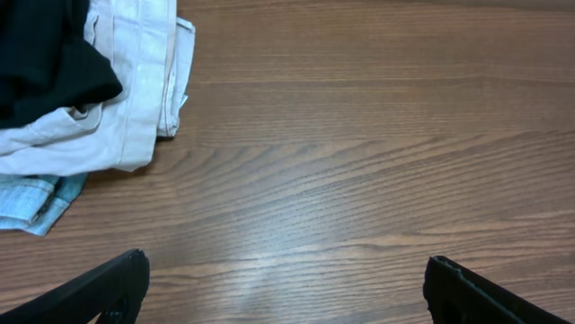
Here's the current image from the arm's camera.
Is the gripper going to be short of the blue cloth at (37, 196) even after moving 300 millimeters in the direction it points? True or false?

false

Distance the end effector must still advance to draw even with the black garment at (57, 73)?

I'd say 16.0 centimeters.

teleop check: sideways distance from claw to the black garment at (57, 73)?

I'd say 17.9 centimeters left.

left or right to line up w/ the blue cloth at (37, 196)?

Looks like left.

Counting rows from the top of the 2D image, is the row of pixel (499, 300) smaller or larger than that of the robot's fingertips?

The row number is larger for pixel (499, 300).

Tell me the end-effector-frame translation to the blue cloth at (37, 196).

You'd move 20.6 centimeters left, 5.7 centimeters down and 12.9 centimeters forward.

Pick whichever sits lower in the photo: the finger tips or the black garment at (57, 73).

In the photo, the finger tips appear lower than the black garment at (57, 73).

